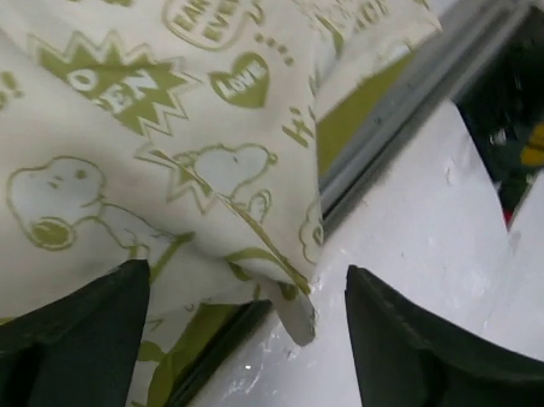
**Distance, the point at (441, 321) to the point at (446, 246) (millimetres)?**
232 millimetres.

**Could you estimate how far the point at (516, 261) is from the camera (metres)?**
0.375 metres.

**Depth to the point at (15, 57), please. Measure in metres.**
0.141 metres.

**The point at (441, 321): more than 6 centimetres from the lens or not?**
Yes.

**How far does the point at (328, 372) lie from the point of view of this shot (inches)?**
9.1 inches.

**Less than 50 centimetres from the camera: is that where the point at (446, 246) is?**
Yes.

